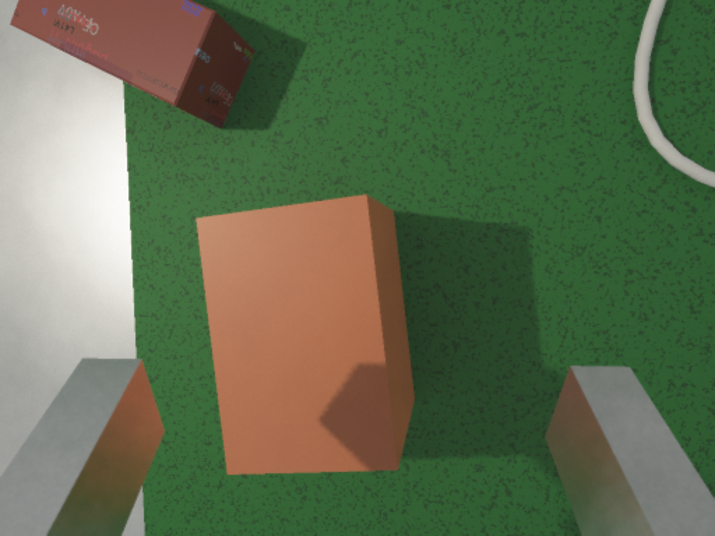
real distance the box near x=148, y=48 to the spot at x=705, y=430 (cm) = 25.5
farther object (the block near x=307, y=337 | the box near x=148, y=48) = box
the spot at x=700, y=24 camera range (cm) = 17.7
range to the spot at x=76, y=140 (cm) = 23.0
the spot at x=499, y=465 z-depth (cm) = 19.9
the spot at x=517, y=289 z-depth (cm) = 19.4
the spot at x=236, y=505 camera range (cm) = 22.2
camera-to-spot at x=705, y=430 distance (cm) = 18.3
